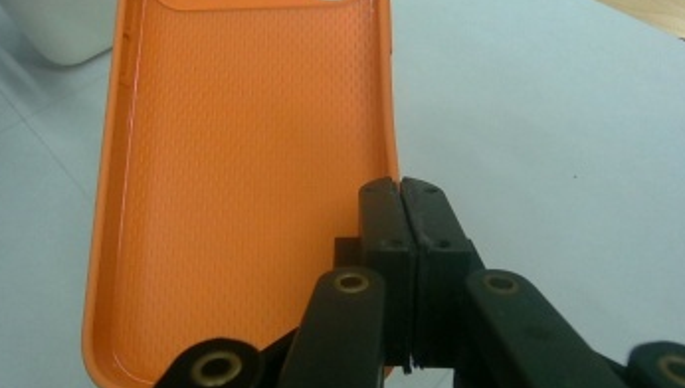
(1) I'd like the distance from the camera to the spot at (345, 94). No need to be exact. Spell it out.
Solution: eleven centimetres
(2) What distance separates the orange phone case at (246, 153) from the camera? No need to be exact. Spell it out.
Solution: eleven centimetres
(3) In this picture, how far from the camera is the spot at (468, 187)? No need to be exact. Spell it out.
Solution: twenty-six centimetres
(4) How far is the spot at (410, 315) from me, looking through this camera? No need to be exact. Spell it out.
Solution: seven centimetres
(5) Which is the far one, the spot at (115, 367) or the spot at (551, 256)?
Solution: the spot at (551, 256)
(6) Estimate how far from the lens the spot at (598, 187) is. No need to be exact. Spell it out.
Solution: twenty-six centimetres
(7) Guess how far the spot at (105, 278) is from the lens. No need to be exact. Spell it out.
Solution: ten centimetres
